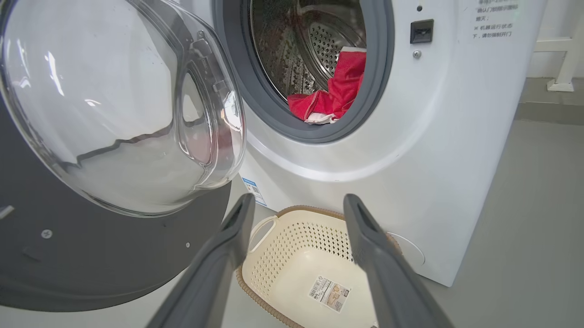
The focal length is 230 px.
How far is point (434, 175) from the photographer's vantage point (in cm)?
29.8

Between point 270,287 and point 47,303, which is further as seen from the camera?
point 270,287

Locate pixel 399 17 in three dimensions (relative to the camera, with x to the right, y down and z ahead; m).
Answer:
(0.115, -0.178, 0.232)

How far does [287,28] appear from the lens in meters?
0.650

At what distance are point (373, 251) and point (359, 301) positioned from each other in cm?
47.0

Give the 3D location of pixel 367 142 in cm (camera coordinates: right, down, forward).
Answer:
(11.9, -6.6, 35.6)

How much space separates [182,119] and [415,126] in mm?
283

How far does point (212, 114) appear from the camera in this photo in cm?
30.0

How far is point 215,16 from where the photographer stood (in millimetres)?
389

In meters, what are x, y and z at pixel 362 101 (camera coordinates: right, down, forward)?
(0.099, -0.116, 0.316)

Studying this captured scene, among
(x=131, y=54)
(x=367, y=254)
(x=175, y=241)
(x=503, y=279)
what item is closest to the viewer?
(x=367, y=254)

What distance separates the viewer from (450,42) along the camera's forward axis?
0.211 metres

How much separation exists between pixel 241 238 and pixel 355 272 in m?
0.499

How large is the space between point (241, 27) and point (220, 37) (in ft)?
0.158

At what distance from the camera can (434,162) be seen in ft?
0.942

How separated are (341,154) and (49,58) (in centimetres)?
37.1

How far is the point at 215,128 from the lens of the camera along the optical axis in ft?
0.992

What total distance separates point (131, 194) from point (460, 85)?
35.3 centimetres

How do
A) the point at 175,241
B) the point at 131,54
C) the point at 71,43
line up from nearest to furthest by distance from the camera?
1. the point at 71,43
2. the point at 131,54
3. the point at 175,241

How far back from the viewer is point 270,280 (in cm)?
53.8

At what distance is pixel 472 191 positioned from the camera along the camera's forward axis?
0.279m

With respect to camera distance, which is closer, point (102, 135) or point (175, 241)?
point (102, 135)

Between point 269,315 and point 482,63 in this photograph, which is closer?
point 482,63
